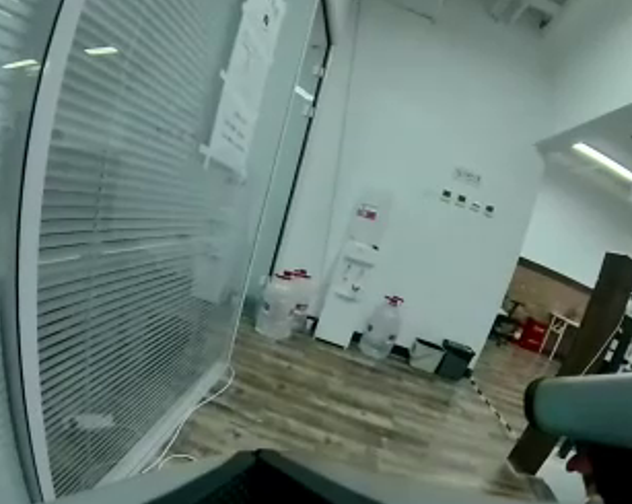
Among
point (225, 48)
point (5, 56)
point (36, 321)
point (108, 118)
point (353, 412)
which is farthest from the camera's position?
point (353, 412)

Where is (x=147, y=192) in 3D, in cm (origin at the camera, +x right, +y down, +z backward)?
(-36.0, -14.2, -61.7)

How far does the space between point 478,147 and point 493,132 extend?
196 millimetres

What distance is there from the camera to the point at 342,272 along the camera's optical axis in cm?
261.0

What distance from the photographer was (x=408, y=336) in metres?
2.813

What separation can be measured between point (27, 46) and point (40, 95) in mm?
76

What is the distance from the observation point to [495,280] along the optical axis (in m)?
2.743

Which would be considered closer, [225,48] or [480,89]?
[225,48]

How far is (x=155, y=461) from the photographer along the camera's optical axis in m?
0.864

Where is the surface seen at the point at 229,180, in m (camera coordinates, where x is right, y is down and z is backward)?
(-0.291, -0.257, -1.053)

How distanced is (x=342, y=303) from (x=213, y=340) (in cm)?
143.9

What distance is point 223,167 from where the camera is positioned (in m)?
0.971

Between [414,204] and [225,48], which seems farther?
[414,204]

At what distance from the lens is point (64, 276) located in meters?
0.427

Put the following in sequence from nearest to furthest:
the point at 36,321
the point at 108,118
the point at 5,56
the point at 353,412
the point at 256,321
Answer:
the point at 5,56, the point at 36,321, the point at 108,118, the point at 353,412, the point at 256,321

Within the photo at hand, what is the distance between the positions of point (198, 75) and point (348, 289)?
211.7 centimetres

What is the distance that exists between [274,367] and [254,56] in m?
1.714

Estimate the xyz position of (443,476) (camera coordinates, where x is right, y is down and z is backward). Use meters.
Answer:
(0.692, 1.075, -1.306)

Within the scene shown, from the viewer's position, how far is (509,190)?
2.669 meters

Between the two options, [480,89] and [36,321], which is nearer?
[36,321]

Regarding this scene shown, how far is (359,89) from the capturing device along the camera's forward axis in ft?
8.872

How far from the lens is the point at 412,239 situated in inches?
108.74

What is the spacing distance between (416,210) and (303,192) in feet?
3.224
